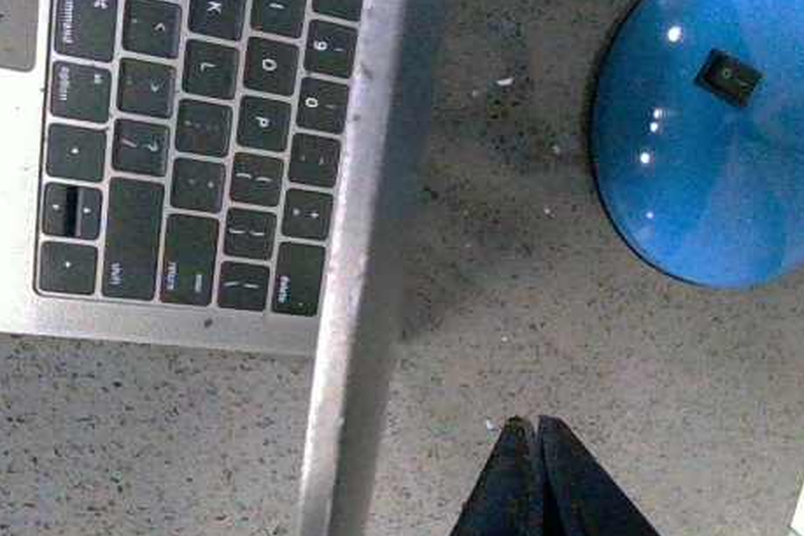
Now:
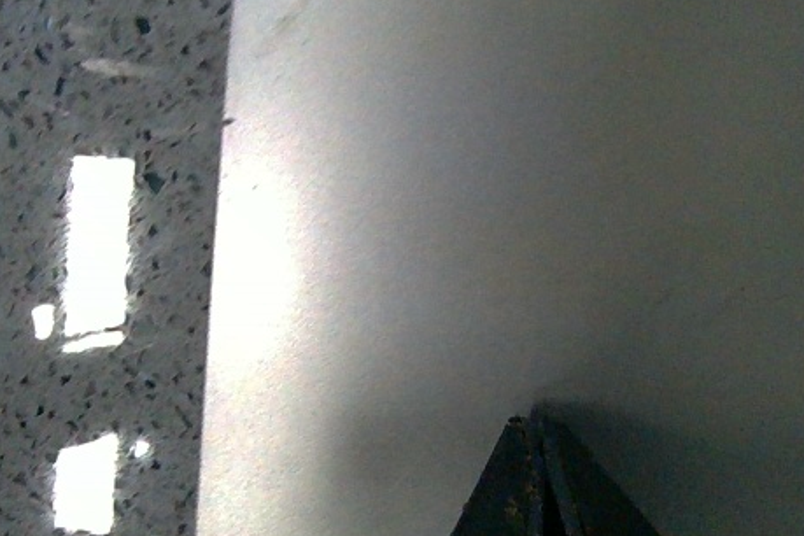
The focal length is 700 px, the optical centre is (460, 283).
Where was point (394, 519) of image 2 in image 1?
out of view
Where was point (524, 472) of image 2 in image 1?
on the gripper
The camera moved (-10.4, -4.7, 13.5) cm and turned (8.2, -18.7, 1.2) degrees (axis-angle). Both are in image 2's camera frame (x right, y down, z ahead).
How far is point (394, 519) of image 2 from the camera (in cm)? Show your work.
Same point in image 1: out of view, so can't triangulate
Estimated depth ≈ 10.5 cm
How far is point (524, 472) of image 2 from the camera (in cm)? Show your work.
Same point in image 1: it moves with the camera, so can't triangulate
Estimated depth ≈ 8.3 cm
